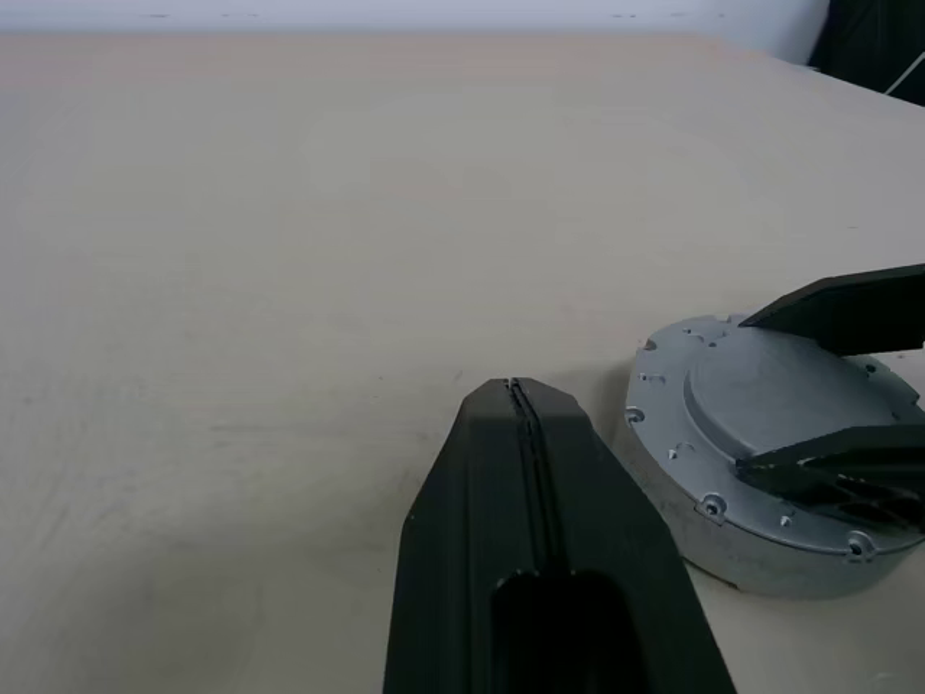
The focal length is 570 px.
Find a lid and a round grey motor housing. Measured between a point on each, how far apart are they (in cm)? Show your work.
Lid: pixel (772, 398), depth ~ 17.6 cm
Round grey motor housing: pixel (677, 483), depth ~ 16.0 cm
Gap across the image ~ 4.2 cm
Depth gap = 17.6 - 16.0 = 1.6 cm
Total distance = sqrt(gap across the image**2 + depth gap**2) = sqrt(4.2**2 + 1.6**2) = 4.5 cm
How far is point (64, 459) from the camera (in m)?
0.181
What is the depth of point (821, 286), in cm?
18.6
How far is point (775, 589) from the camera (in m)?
0.162
